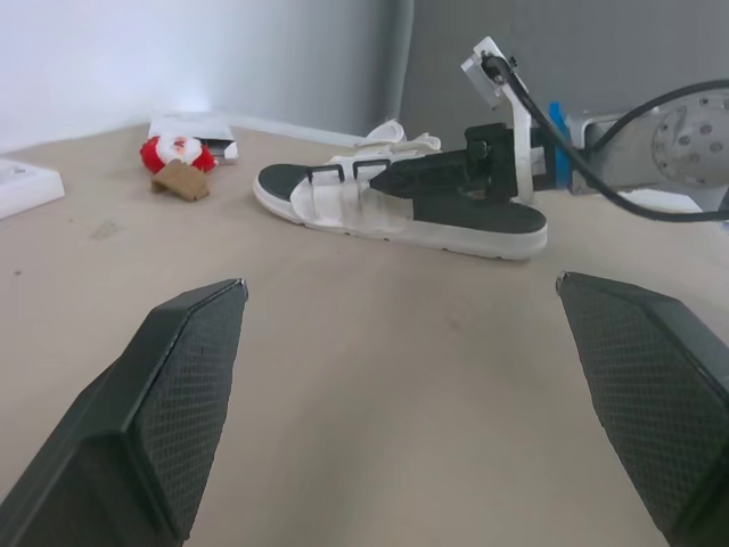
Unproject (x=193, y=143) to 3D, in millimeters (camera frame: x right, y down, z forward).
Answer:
(-172, -130, 442)

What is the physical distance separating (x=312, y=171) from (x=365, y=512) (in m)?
0.258

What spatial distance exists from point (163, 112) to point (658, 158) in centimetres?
67.7

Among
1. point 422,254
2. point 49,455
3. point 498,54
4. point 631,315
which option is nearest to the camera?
point 49,455

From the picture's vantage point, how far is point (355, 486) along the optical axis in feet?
0.567

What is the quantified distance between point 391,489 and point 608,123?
258 mm

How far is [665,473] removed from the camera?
65 mm

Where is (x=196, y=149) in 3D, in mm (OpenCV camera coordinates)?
(-167, -122, 438)

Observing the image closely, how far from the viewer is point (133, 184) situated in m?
0.443

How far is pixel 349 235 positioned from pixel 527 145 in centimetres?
15.5

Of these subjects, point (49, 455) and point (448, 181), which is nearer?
point (49, 455)

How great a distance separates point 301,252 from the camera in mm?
342

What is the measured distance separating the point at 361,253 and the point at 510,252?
4.57 inches

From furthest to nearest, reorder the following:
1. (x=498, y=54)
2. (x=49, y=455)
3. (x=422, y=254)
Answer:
(x=422, y=254) → (x=498, y=54) → (x=49, y=455)

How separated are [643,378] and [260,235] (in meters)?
0.322

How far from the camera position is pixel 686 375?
0.205 ft

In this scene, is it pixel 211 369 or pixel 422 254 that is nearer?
pixel 211 369

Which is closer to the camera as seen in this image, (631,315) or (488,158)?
(631,315)

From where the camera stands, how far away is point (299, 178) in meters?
0.403

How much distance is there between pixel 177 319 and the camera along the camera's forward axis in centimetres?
7.1

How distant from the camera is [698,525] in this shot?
62mm

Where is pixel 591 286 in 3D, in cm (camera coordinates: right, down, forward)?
(4.5, 0.3, 8.9)

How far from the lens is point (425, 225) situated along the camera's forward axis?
0.355 m
